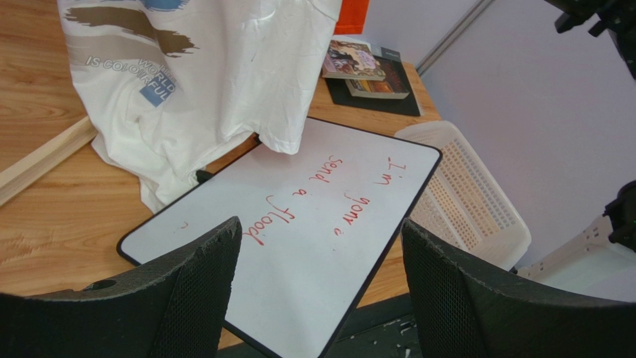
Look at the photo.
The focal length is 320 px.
1. How far off is the spot at (106, 246) from whoever took this picture? In mm, please.
417 mm
2. Could you tell me how far apart the spot at (617, 199) and the spot at (608, 59) really are? In mm, please.
480 mm
3. Work out how far the spot at (617, 199) is from the camera's viewpoint. In mm, please.
435 mm
4. Please report the distance between the lens and the spot at (354, 209). In mm, please.
436 mm
5. How much greater is the camera distance to the spot at (422, 117) than to the spot at (58, 30)? In mm, please.
446 mm
